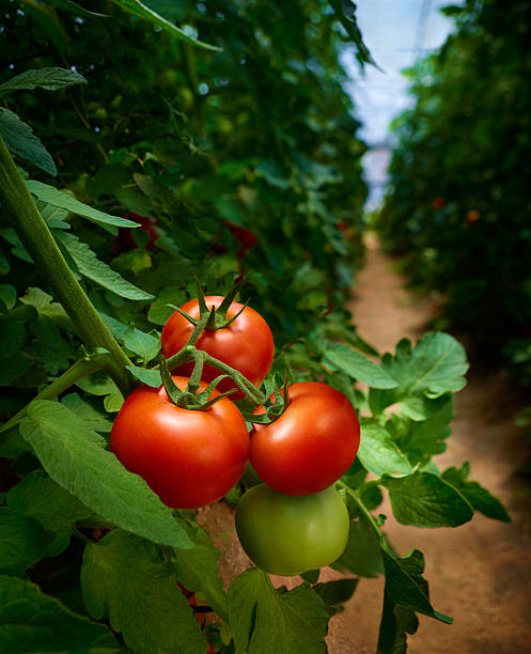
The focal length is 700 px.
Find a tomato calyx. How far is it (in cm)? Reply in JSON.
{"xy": [192, 387], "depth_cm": 39.0}
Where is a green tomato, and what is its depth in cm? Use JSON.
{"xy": [292, 529], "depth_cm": 41.3}
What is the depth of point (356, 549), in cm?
53.9
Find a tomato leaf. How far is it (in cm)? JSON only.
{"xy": [97, 475], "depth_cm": 33.4}
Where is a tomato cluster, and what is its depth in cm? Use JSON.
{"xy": [227, 446], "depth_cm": 38.2}
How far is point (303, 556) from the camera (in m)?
0.41
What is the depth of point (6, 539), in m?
0.36
